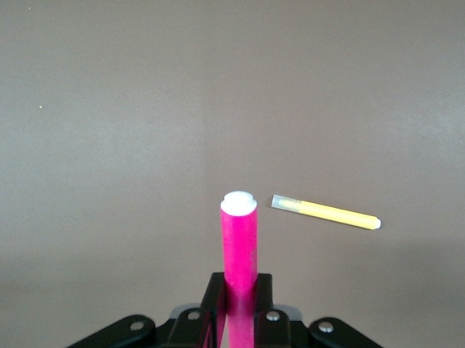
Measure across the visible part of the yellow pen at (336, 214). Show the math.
Real size ≈ 13.0 cm
Edges: (272, 200), (379, 224)
Apparent size = √((379 - 272)² + (224 - 200)²) = 110 px
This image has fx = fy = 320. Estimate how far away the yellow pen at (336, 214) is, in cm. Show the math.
Depth = focal length × real size / apparent size = 320 × 13.0 / 110 = 37.8 cm
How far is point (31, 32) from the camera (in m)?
0.414
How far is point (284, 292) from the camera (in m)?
0.386
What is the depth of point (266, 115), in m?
0.392
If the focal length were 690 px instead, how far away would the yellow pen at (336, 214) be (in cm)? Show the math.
Depth = focal length × real size / apparent size = 690 × 13.0 / 110 = 81.5 cm
